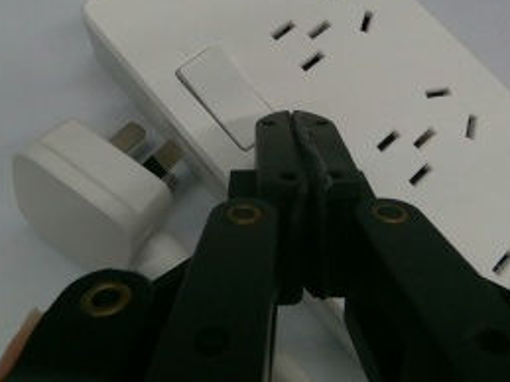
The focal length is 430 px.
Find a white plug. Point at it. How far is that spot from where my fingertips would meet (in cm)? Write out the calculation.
Where the fingertips would meet: pixel (298, 174), depth ≈ 11.4 cm
White plug: pixel (95, 199), depth ≈ 9.1 cm
Ahead = object depth - fingertip depth = 9.1 - 11.4 = -2.3 cm
Right of the fingertips ≈ -4.5 cm
Down from the fingertips ≈ 0.4 cm
Straight-line distance = √(ahead² + right² + down²) = √((-2.3)² + (-4.5)² + 0.4²) = 5.1 cm
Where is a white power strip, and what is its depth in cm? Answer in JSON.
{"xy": [262, 22], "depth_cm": 12.4}
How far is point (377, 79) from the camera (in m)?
0.12
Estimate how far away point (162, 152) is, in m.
0.12
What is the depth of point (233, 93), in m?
0.12
